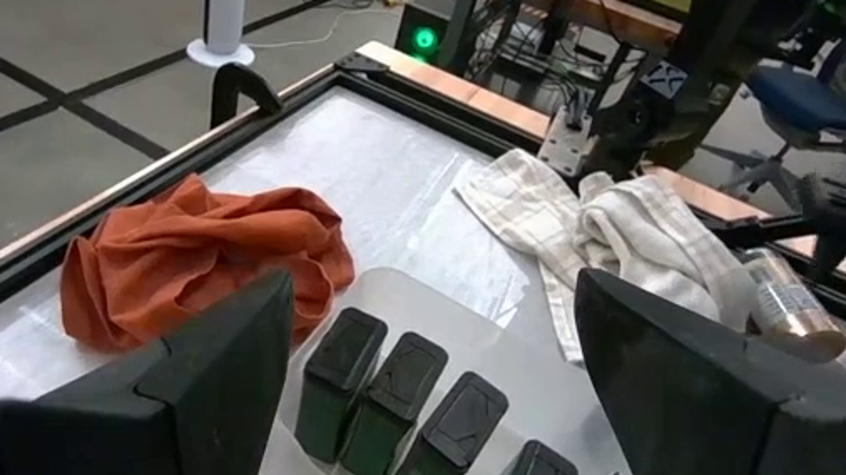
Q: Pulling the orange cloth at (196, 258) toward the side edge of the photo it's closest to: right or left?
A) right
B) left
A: B) left
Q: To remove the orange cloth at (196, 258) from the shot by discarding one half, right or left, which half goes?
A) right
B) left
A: B) left
